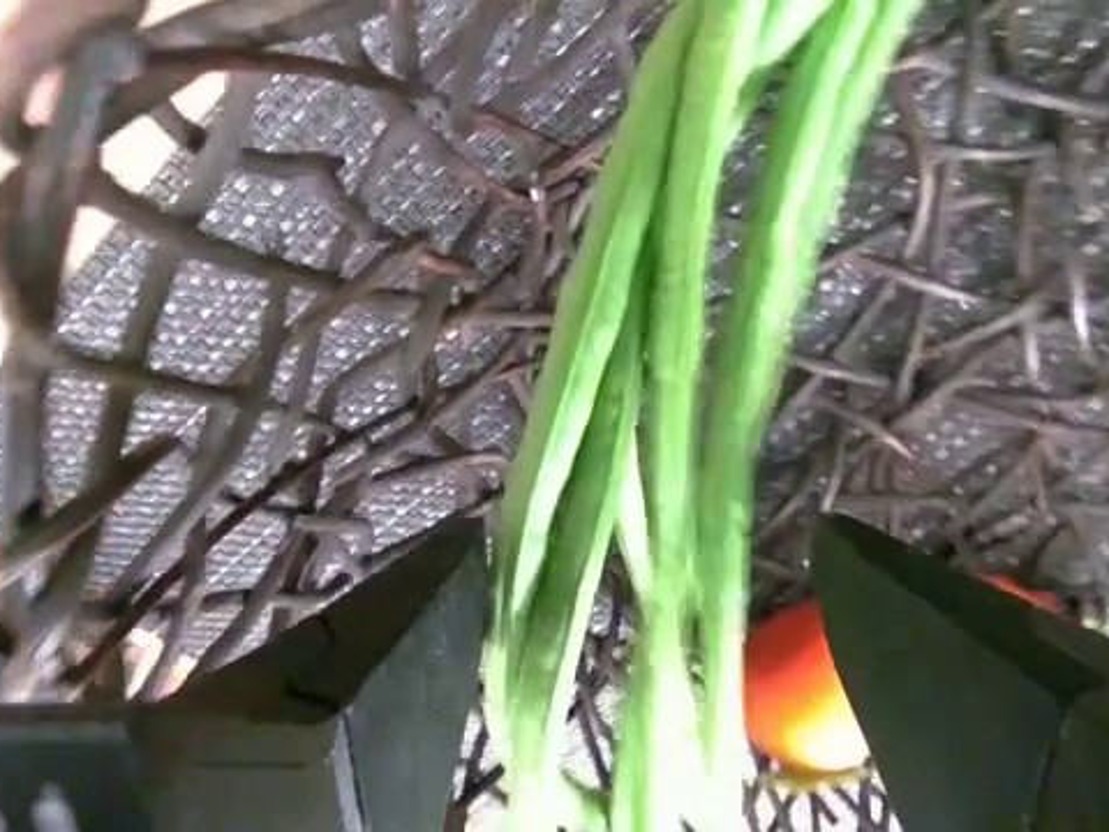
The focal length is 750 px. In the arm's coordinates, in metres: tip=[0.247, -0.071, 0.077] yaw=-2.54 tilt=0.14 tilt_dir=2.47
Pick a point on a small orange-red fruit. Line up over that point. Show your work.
Small orange-red fruit: at (795, 680)
Going straight down, the gripper lands at: (617, 322)
Gap right in the picture ≈ 0.045 m
Gap up in the picture ≈ -0.083 m
Picture right, in the arm's axes = (cos(yaw), sin(yaw)) = (cos(-2.54), sin(-2.54)) = (-0.824, -0.566)
Picture up, in the arm's axes = (-sin(yaw), cos(yaw)) = (0.566, -0.824)
Move = gap right × picture right + gap up × picture up = 0.045 × (-0.824, -0.566) + (-0.083) × (0.566, -0.824) = (-0.084, 0.043) m
New position = tip + move = (0.247, -0.071) + (-0.084, 0.043) = (0.163, -0.028) m
Distance to move = √((-0.084)² + 0.043²) = 0.094 m
Lined up before the move (within 0.02 m)? 0.094 ≥ 0.02, so no
